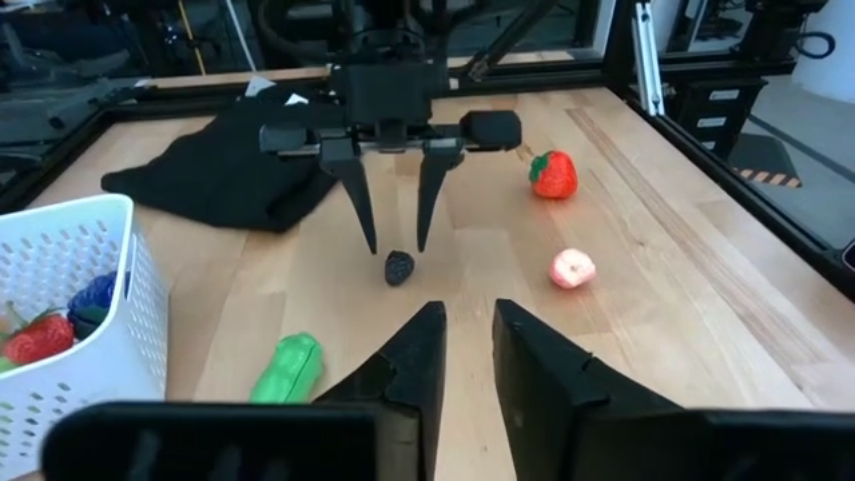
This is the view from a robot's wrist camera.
I need to move sideways to line up with the strawberry at (553, 179), and the move is 0.103m right.
Along the tool axis, the strawberry at (553, 179) sits beyond the tool tip by 0.306m.
